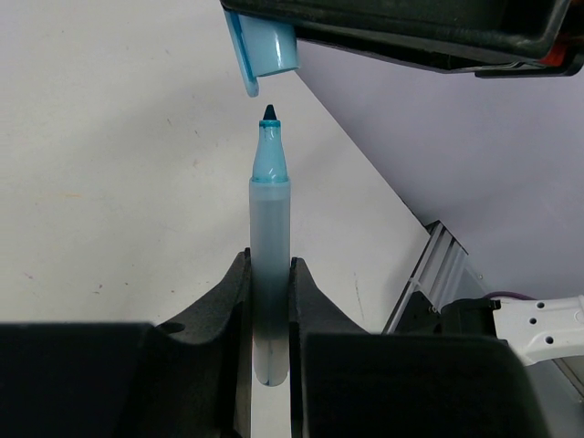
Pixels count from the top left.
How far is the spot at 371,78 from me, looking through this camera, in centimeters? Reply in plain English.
From the lens, the spot at 371,78 is about 61.2 cm away.

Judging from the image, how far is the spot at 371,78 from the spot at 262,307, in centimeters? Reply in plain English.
The estimated distance from the spot at 262,307 to the spot at 371,78 is 60.3 cm.

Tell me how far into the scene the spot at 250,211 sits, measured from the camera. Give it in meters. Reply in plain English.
In camera coordinates, the spot at 250,211 has a depth of 0.122 m.

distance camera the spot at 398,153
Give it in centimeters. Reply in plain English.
Along the camera's viewing axis, the spot at 398,153 is 66.1 cm out.

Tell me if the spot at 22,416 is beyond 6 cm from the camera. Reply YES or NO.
NO

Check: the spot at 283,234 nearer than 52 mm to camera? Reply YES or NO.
NO

